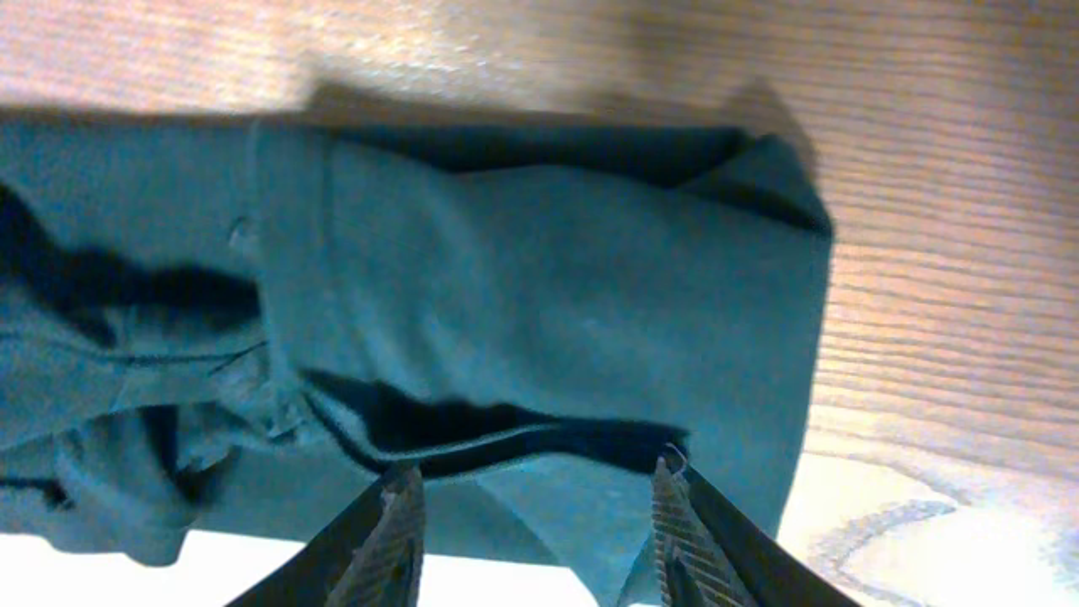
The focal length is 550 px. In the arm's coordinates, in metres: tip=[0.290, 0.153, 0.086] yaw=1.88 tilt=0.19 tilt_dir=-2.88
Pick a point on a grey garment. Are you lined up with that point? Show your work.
Grey garment: at (552, 285)
Spot straight below the gripper: (533, 375)
Error right in the picture: about 0.005 m
Error up in the picture: about 0.026 m
Picture right, in the arm's axes = (cos(yaw), sin(yaw)) = (cos(1.88), sin(1.88)) = (-0.304, 0.953)
Picture up, in the arm's axes = (-sin(yaw), cos(yaw)) = (-0.953, -0.304)
Move = error right * picture right + error up * picture up = 0.005 * (-0.304, 0.953) + 0.026 * (-0.953, -0.304) = (-0.026, -0.003) m
New position = tip + move = (0.290, 0.153) + (-0.026, -0.003) = (0.264, 0.150) m
Length of the move = sqrt((-0.026)^2 + (-0.003)^2) = 0.026 m
Lined up (within 0.02 m)? 0.026 >= 0.02, so no
